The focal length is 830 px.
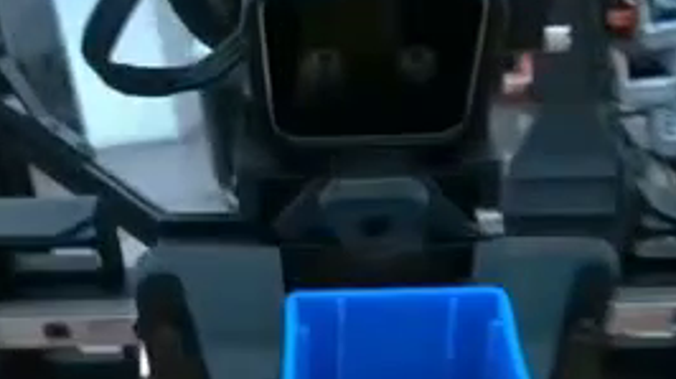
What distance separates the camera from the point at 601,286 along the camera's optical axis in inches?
6.31

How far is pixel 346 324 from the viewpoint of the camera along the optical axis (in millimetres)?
116

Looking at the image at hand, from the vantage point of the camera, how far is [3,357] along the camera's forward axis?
0.19 meters

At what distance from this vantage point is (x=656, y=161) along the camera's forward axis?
6.826 feet

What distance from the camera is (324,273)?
18.1 centimetres

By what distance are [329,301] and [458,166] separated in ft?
0.25

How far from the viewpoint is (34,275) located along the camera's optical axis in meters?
0.18

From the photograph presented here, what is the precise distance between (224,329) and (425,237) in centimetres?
5.0

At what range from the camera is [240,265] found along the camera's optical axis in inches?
6.42

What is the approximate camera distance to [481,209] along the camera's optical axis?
0.19m

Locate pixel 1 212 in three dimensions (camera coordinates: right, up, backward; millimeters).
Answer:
(-70, -5, -170)

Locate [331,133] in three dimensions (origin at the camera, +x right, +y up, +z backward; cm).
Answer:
(-0.1, 1.2, -18.1)

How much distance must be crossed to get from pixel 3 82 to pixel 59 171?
60 millimetres

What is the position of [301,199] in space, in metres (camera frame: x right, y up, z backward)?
(-0.008, -0.003, -0.182)

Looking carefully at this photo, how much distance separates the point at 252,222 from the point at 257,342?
1.36 inches

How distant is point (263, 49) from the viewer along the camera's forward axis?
6.46 inches
